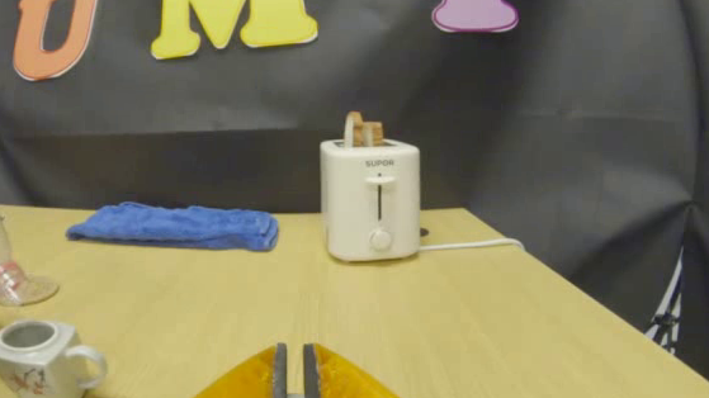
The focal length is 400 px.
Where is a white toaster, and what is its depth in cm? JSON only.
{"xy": [368, 175], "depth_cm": 50.3}
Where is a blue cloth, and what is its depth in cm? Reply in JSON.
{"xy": [216, 228], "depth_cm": 64.7}
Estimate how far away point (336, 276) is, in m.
0.485
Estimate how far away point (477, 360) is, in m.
0.271
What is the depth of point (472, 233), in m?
0.607
